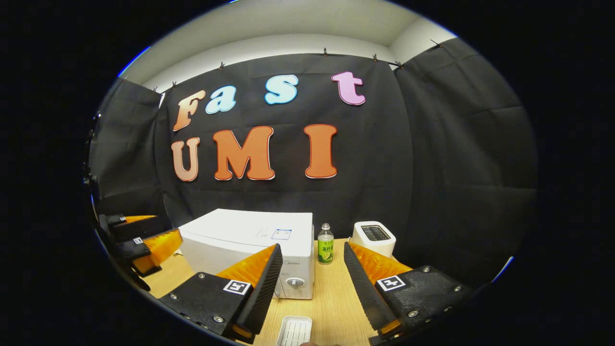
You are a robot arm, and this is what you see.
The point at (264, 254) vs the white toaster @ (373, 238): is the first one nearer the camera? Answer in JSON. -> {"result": true}
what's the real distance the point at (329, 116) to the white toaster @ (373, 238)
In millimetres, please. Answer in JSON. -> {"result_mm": 651}
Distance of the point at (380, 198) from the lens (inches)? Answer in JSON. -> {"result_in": 29.1}
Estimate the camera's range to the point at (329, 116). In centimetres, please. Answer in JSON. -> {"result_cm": 72.0}
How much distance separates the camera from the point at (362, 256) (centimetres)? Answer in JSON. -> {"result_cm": 10.7}
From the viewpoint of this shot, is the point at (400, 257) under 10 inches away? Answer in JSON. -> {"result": false}
